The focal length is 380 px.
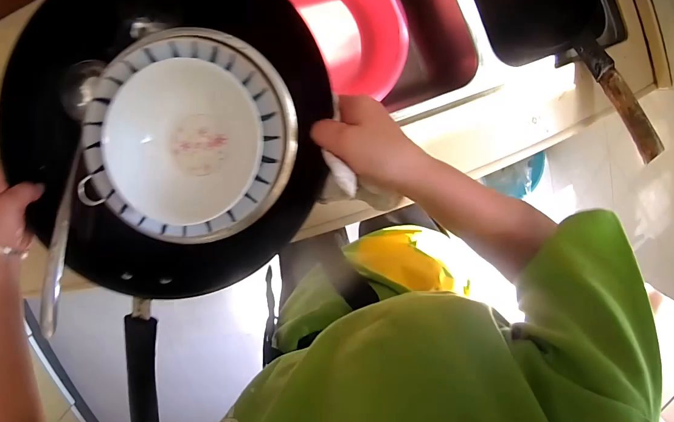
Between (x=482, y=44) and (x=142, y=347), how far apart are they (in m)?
0.574

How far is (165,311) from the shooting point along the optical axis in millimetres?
1256

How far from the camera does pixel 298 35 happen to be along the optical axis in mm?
289

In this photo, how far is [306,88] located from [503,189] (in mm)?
903

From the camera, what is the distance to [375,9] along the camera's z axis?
1.866 feet

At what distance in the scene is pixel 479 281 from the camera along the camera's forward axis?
476 mm

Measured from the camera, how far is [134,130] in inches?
10.29

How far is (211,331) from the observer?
1.282 m

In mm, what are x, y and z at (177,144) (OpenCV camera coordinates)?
(-137, -55, 299)

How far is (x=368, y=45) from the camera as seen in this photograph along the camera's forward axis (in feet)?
2.043

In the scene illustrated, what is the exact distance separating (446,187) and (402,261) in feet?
0.652

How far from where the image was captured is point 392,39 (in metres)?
0.582

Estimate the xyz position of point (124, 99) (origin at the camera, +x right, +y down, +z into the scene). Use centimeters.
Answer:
(-16.0, -8.2, 24.2)

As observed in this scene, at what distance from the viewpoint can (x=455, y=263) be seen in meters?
0.503

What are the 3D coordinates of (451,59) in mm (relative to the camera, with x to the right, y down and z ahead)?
(198, -234, 561)

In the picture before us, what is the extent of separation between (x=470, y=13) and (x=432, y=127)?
18.2cm
